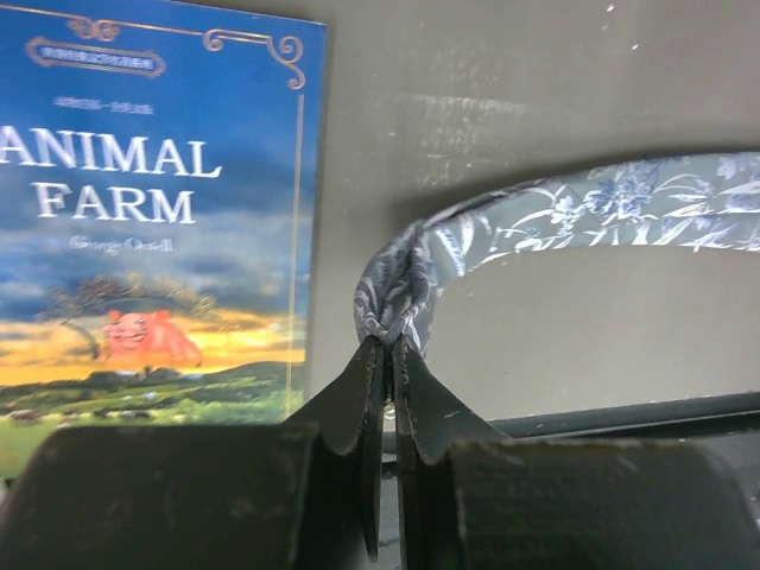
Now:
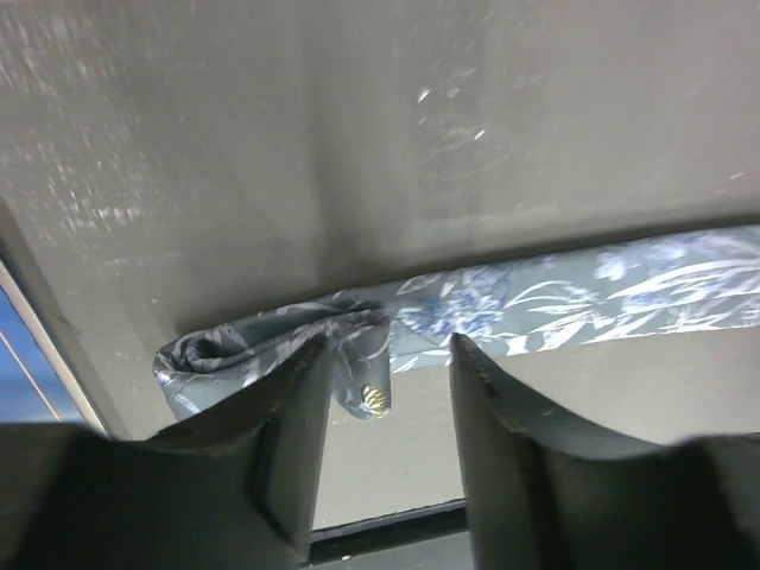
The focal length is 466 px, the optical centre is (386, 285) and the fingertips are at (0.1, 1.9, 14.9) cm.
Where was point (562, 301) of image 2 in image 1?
[692, 190]
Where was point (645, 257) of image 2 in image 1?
[750, 164]
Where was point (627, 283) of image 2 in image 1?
[734, 183]
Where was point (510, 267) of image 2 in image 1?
[659, 162]
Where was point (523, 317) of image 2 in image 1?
[663, 202]
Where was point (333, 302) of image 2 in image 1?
[545, 185]
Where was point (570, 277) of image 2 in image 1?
[699, 172]
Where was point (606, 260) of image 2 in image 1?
[724, 162]
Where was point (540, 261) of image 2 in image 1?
[680, 159]
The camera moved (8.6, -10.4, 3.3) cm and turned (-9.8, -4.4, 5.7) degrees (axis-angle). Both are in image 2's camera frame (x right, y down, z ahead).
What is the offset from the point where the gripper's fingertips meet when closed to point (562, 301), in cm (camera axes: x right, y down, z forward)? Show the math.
In image 1: (692, 190)
Lens distortion: small
Without the rotation = (692, 190) rotated by (9.8, 4.4, -5.7) degrees = (750, 59)
Parallax in y = 59 - 301 = -242 px
Pixels from centre = 59 - 285 = -226 px
Depth = (focal length * move down - pixels from centre * move ahead) / parallax = (466 * (-10.4) - (-226) * 3.3) / (-242) = (-4846.4 - (-745.8)) / (-242) = -4100.6 / (-242) = 16.9 cm
Right of the camera = (x - centre x) * depth / focal length = (562 - 386) * 16.9 / 466 = 6.4 cm
Down from the camera = (y - centre y) * depth / focal length = (301 - 285) * 16.9 / 466 = 0.6 cm
Offset = (right, down, depth) - fingertips = (6.4, 0.6, 16.9) - (0.1, 1.9, 14.9) = (6.3, -1.3, 2.0) cm
Would the fingertips close on that exact spot? no
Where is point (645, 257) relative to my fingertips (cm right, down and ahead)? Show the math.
In image 1: (750, 164)
Lens distortion: small
Without the rotation = (750, 164) rotated by (9.8, 4.4, -5.7) degrees = (821, 18)
Parallax in y = 18 - 257 = -239 px
Pixels from centre = 18 - 285 = -267 px
Depth = (focal length * move down - pixels from centre * move ahead) / parallax = (466 * (-10.4) - (-267) * 3.3) / (-239) = (-4846.4 - (-881.1)) / (-239) = -3965.3 / (-239) = 16.6 cm
Right of the camera = (x - centre x) * depth / focal length = (645 - 386) * 16.6 / 466 = 9.2 cm
Down from the camera = (y - centre y) * depth / focal length = (257 - 285) * 16.6 / 466 = -1.0 cm
Offset = (right, down, depth) - fingertips = (9.2, -1.0, 16.6) - (0.1, 1.9, 14.9) = (9.1, -2.9, 1.7) cm
Would the fingertips close on that exact spot? no
